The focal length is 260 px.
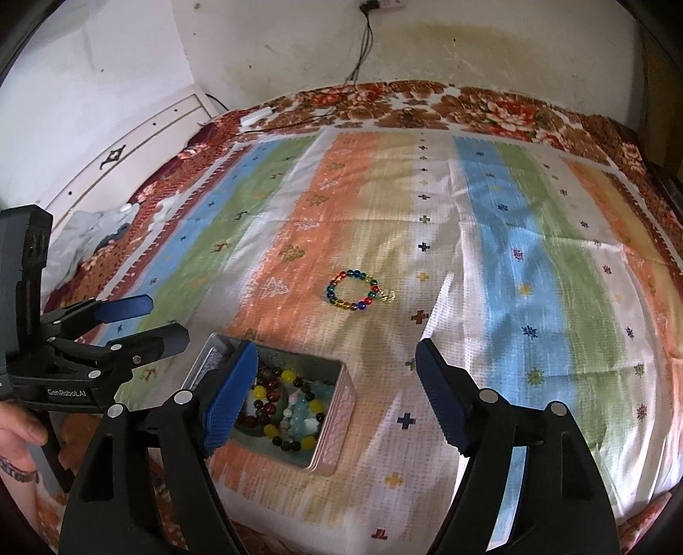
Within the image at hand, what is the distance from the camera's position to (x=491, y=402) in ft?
0.229

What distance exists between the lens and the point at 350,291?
32.4 centimetres

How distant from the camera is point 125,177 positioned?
70.8 centimetres

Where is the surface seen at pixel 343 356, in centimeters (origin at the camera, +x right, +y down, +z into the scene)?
(0.3, 7.9, 26.6)

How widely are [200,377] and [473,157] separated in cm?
63.7

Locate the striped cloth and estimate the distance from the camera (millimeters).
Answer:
[491, 239], 328 millimeters

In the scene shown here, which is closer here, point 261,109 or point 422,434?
point 422,434

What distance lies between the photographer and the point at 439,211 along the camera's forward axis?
38.5 cm

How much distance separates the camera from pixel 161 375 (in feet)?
0.892

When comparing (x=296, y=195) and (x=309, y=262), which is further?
(x=296, y=195)

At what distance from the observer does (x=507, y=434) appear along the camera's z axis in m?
0.055

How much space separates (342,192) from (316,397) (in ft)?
1.196

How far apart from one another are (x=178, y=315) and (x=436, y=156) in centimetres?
58.9

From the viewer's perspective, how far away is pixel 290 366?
23.2 centimetres

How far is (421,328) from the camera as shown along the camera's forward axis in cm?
26.6

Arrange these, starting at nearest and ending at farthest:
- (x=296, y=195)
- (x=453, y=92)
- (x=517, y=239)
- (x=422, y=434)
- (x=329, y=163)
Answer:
(x=422, y=434) < (x=517, y=239) < (x=296, y=195) < (x=329, y=163) < (x=453, y=92)

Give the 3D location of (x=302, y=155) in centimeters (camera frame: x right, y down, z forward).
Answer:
(-9.6, -31.7, 61.1)

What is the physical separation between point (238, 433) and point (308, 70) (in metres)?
1.200
